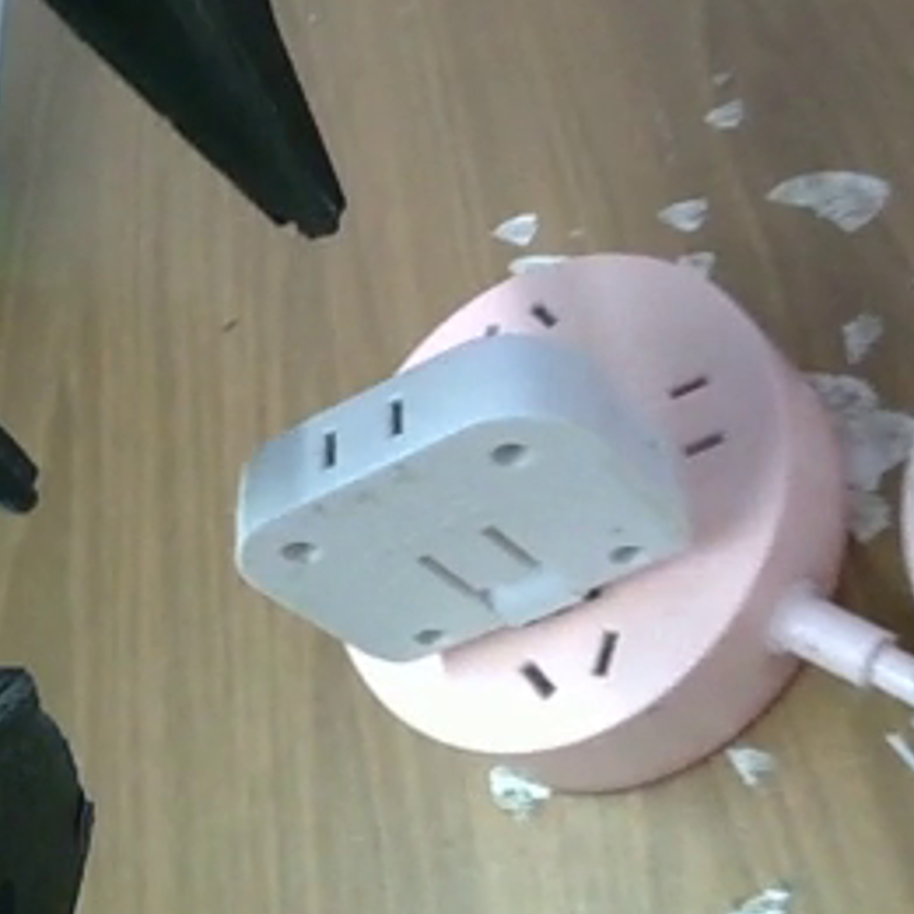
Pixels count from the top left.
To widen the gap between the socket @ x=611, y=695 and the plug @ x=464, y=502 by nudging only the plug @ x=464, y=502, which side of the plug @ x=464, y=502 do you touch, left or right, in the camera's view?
Right
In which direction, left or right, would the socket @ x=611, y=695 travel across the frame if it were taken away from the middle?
Right
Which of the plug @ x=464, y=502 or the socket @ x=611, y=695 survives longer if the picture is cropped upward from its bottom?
The plug
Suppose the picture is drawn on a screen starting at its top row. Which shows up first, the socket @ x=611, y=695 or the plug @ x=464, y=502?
The plug
